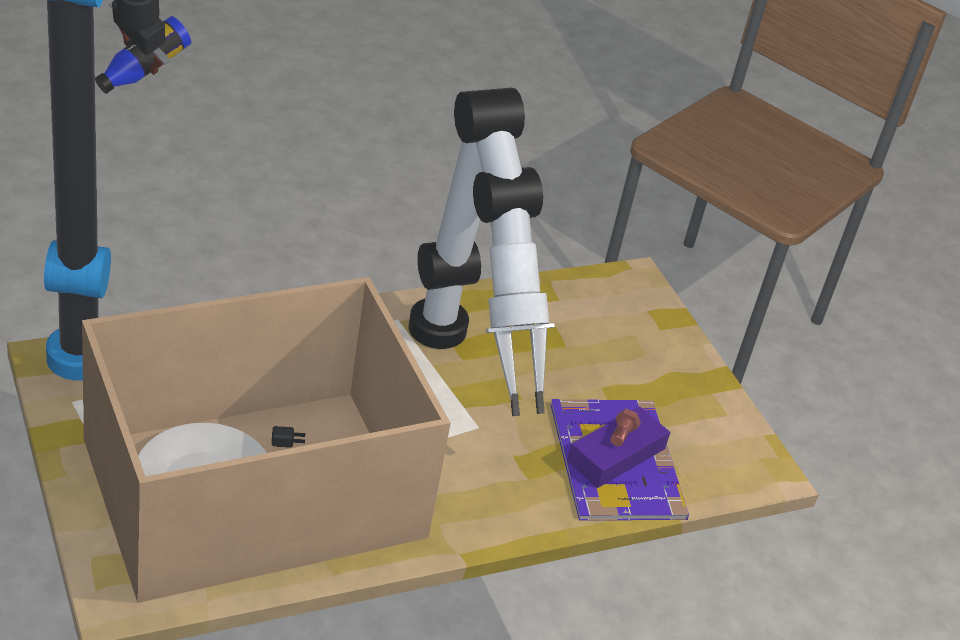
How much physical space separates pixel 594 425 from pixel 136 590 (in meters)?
0.73

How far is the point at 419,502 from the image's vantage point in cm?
209.6

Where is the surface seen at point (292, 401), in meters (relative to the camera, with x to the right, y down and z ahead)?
(-0.273, 0.119, 2.302)

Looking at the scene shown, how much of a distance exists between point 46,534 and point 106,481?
0.95 m

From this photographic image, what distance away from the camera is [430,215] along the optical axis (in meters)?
3.89

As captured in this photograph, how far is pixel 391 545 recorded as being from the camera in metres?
2.13

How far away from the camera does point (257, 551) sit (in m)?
2.03

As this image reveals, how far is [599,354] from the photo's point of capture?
98.56 inches

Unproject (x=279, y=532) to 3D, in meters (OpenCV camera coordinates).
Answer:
(-0.256, 0.272, 2.020)

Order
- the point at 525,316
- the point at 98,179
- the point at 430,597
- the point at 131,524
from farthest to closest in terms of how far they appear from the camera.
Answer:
the point at 98,179
the point at 430,597
the point at 525,316
the point at 131,524

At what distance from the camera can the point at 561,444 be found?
233.3cm

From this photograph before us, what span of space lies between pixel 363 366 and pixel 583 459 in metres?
0.34

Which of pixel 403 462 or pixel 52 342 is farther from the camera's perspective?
pixel 52 342

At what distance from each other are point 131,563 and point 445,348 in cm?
65.4

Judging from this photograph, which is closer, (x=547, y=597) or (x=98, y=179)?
(x=547, y=597)

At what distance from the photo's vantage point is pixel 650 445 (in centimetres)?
230.0

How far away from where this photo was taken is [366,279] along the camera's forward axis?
2208 mm

